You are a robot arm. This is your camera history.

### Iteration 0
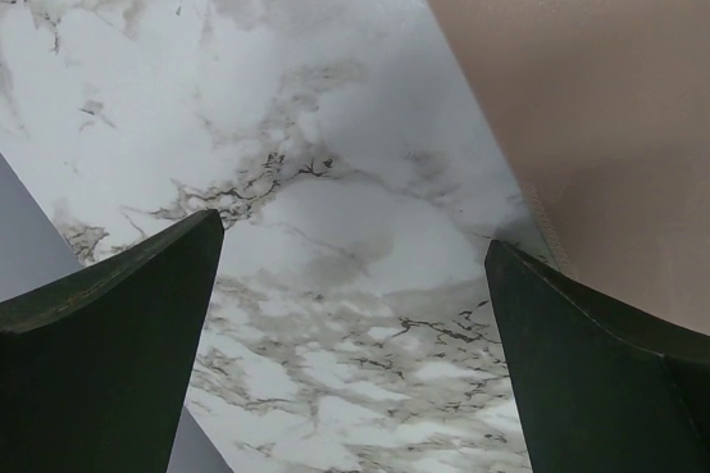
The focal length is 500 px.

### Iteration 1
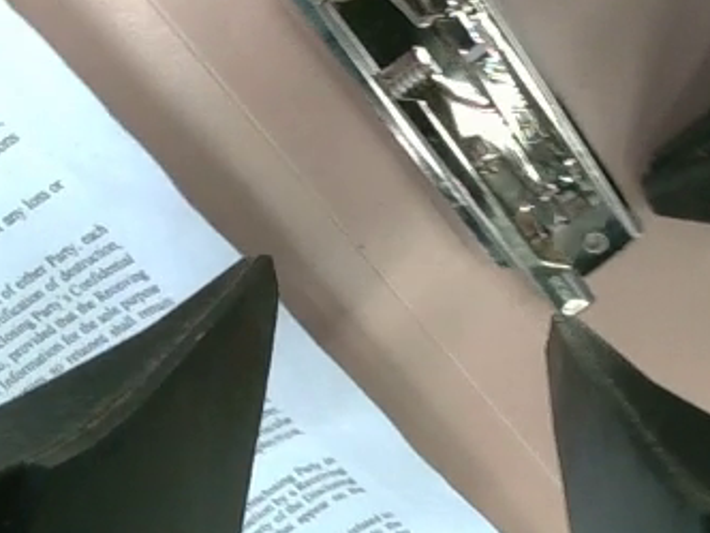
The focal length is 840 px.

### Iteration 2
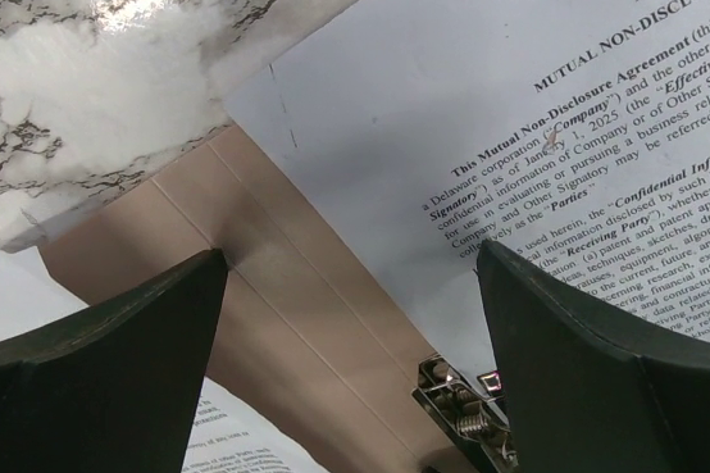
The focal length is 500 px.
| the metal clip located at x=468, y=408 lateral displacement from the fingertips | 1.7 inches right. |
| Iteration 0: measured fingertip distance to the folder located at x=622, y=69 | 3.4 inches. |
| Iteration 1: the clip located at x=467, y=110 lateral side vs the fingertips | Right. |
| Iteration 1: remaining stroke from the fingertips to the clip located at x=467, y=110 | 2.2 inches. |
